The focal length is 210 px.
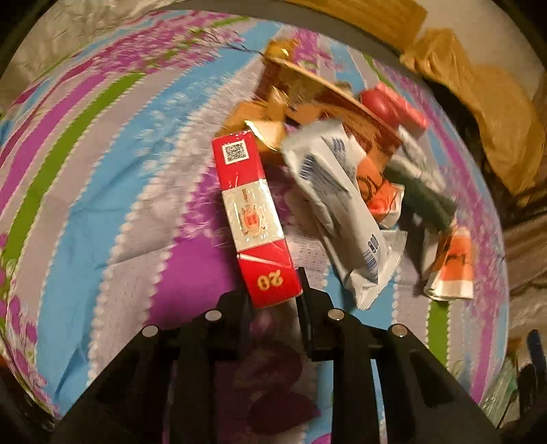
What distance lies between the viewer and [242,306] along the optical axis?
0.084 metres

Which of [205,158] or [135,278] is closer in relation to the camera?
[135,278]

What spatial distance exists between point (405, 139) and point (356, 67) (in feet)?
1.033

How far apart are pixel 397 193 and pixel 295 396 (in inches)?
7.23

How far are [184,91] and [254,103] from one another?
0.313 feet

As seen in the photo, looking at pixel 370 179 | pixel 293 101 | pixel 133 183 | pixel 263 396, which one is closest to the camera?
pixel 263 396

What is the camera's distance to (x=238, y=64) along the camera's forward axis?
0.250 m

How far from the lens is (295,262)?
0.486ft

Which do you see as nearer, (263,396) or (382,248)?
(263,396)

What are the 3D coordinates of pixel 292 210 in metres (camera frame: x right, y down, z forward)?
(0.013, -0.012, 0.162)

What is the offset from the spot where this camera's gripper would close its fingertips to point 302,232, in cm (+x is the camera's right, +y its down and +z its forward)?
(2.1, -3.0, 2.8)

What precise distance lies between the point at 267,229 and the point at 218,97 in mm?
189

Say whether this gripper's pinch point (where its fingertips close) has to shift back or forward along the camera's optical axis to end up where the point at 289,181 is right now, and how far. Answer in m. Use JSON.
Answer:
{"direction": "forward", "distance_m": 0.041}

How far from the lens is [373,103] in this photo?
0.213 m

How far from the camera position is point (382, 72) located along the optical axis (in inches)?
18.89

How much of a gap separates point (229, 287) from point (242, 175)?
0.072 meters

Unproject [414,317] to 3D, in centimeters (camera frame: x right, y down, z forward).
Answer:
(13.6, 9.0, 15.8)

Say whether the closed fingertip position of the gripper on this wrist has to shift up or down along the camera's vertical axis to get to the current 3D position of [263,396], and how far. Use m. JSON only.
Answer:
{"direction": "down", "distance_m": 0.075}

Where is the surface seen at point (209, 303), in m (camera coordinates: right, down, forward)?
(-0.041, 0.049, 0.121)

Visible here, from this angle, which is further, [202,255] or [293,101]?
[293,101]

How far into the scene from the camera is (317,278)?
5.84 inches

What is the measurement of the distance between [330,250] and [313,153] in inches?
2.93

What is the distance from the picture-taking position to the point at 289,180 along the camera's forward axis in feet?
0.565

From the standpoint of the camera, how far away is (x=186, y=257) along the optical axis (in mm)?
128

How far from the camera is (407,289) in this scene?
16.8 centimetres

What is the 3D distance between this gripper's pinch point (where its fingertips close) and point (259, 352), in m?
0.049

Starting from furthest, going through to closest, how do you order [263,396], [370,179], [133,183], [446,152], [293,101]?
1. [446,152]
2. [293,101]
3. [370,179]
4. [133,183]
5. [263,396]
